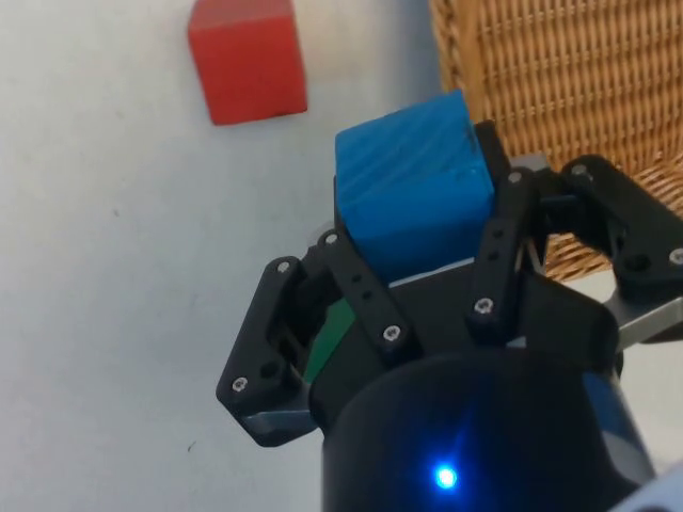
Prompt: Give the depth of the spot at pixel 31,491 relative to the camera. Give it in cm. Answer in JSON.
Response: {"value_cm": 59.8}

Prompt: What's the range from the camera to the spot at pixel 526,88 in cm? Answer in JSON.
Response: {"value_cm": 36.8}

Prompt: Is the block located at 415,181 nearer the camera than the spot at pixel 21,162 is? Answer in JSON.
Response: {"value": true}

Prompt: Which one is more in the foreground, the spot at pixel 46,153 or the spot at pixel 636,351? Answer in JSON.
Response: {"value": "spot at pixel 46,153"}

